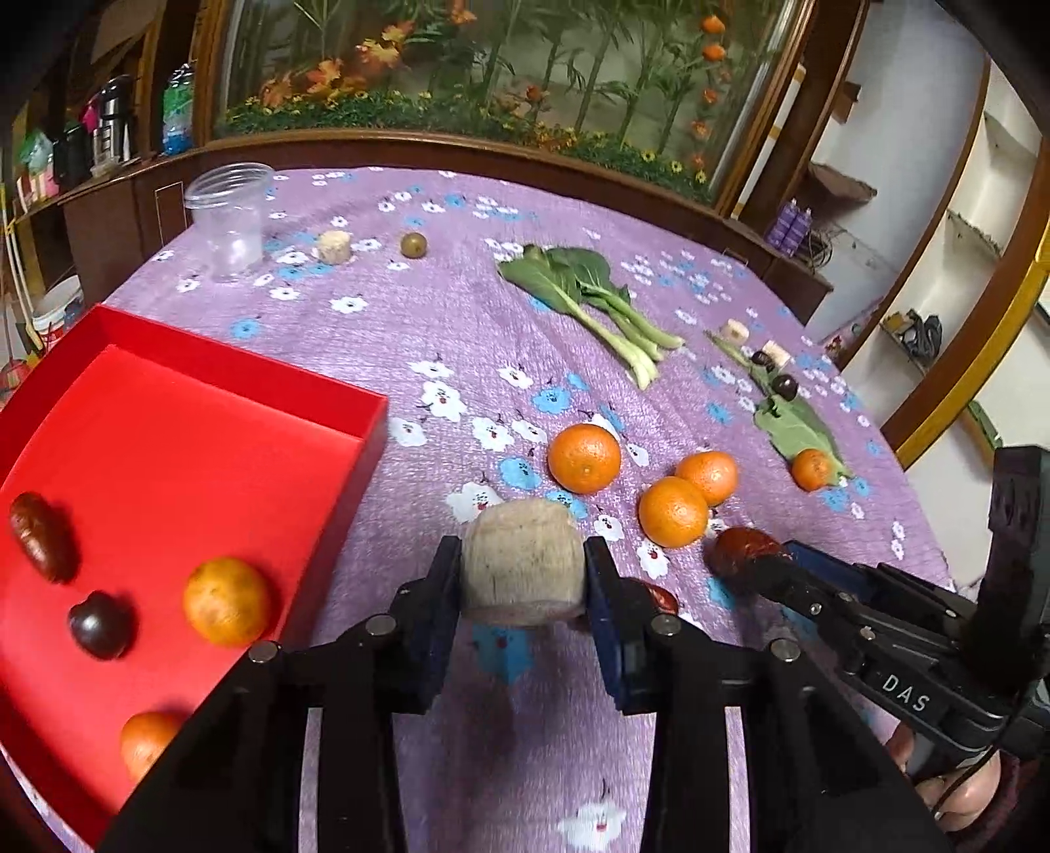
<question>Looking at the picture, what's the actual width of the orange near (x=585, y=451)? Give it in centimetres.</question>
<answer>Maybe 3.5 cm.</answer>
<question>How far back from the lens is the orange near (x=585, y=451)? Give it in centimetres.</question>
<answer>Roughly 18.4 cm from the viewpoint.</answer>
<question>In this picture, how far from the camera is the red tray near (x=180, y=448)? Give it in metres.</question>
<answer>It's about 0.147 m away.</answer>
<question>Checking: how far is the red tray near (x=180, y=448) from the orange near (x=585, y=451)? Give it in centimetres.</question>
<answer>They're about 20.2 cm apart.</answer>
